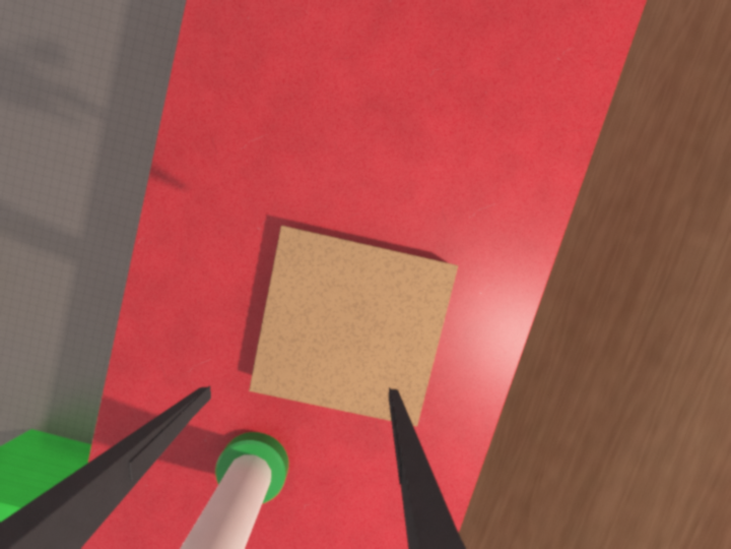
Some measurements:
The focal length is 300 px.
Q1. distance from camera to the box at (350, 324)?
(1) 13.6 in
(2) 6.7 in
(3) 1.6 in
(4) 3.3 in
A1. (1)

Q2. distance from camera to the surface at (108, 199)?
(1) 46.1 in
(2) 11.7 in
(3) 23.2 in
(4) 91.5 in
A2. (1)

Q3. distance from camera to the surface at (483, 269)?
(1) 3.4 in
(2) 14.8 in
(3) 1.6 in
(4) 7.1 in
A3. (2)

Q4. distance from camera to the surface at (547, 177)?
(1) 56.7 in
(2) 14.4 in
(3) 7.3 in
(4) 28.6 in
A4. (2)

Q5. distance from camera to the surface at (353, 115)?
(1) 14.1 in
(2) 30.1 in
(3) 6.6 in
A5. (1)

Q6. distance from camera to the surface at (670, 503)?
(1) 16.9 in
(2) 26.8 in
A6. (1)

